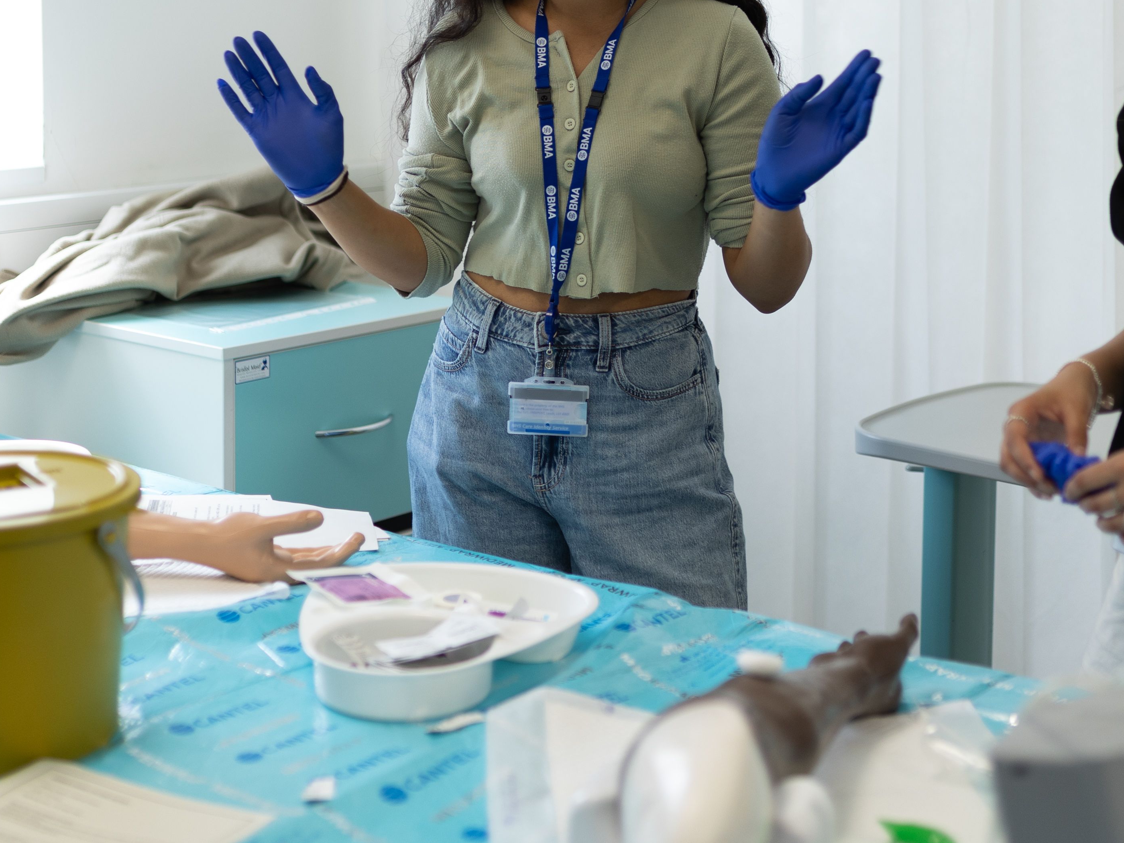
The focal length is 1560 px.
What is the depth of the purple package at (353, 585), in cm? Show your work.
Opposite edges: (307, 580), (411, 596)
Real size ≈ 9.1 cm
Size in pixels = √((411 - 307)² + (596 - 580)²) = 105 px
Distance from the camera = focal length × real size / size in pixels = 1560 × 9.1 / 105 = 135.2 cm
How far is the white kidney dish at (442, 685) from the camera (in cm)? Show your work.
Opposite edges: (301, 608), (596, 606)
Real size ≈ 23.7 cm
Size in pixels = √((596 - 301)² + (608 - 606)²) = 295 px
Distance from the camera = focal length × real size / size in pixels = 1560 × 23.7 / 295 = 125.3 cm
